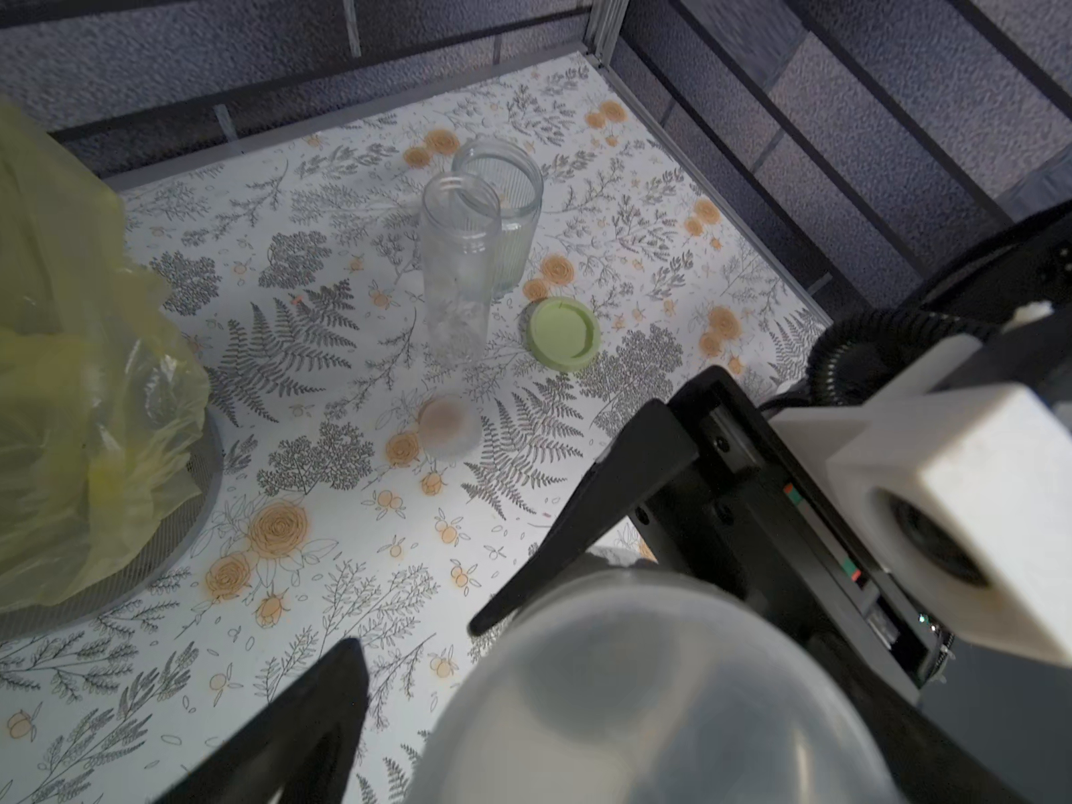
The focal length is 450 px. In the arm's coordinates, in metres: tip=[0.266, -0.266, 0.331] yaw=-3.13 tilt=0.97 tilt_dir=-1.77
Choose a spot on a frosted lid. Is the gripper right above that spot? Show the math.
Frosted lid: at (448, 425)
Going straight down, the gripper lands at: (469, 647)
Offset right in the image ≈ -0.038 m
Offset up in the image ≈ 0.173 m
Image right, in the arm's axes = (cos(yaw), sin(yaw)) = (cos(-3.13), sin(-3.13)) = (-1.000, -0.012)
Image up, in the arm's axes = (-sin(yaw), cos(yaw)) = (0.012, -1.000)
Move = offset right × image right + offset up × image up = -0.038 × (-1.000, -0.012) + 0.173 × (0.012, -1.000) = (0.040, -0.173) m
New position = tip + move = (0.266, -0.266) + (0.040, -0.173) = (0.306, -0.439) m
Distance to move = √(0.040² + (-0.173)²) = 0.178 m
Lined up (within 0.02 m)? 0.178 ≥ 0.02, so no
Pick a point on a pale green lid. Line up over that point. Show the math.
Pale green lid: at (559, 337)
Going straight down, the gripper lands at: (469, 647)
Offset right in the image ≈ 0.065 m
Offset up in the image ≈ 0.278 m
Image right, in the arm's axes = (cos(yaw), sin(yaw)) = (cos(-3.13), sin(-3.13)) = (-1.000, -0.012)
Image up, in the arm's axes = (-sin(yaw), cos(yaw)) = (0.012, -1.000)
Move = offset right × image right + offset up × image up = 0.065 × (-1.000, -0.012) + 0.278 × (0.012, -1.000) = (-0.062, -0.279) m
New position = tip + move = (0.266, -0.266) + (-0.062, -0.279) = (0.204, -0.545) m
Distance to move = √((-0.062)² + (-0.279)²) = 0.286 m
Lined up already (within 0.02 m)? 0.286 ≥ 0.02, so no
